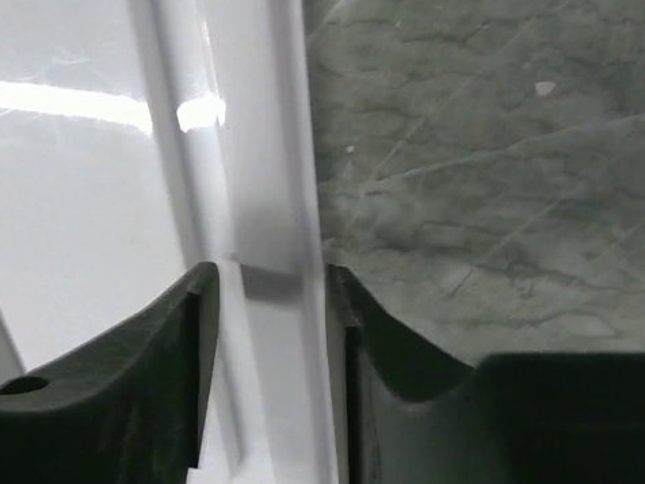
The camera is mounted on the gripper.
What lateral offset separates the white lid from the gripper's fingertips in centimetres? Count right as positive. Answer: -4.1
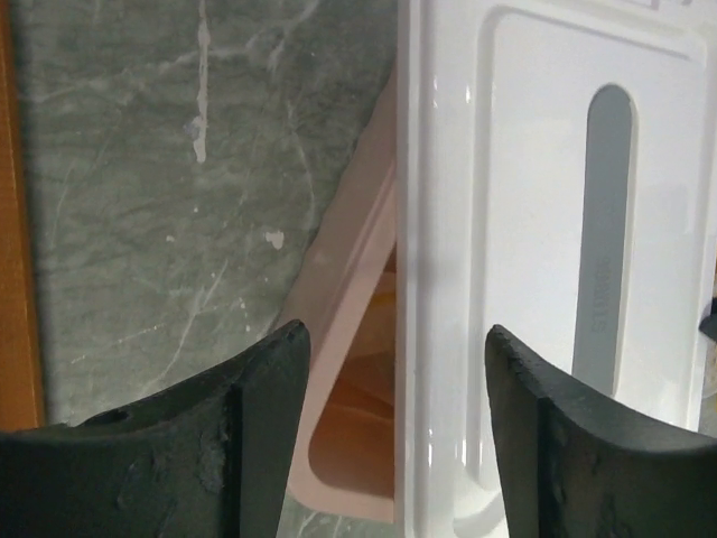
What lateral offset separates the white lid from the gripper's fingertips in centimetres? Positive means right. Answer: +5.0
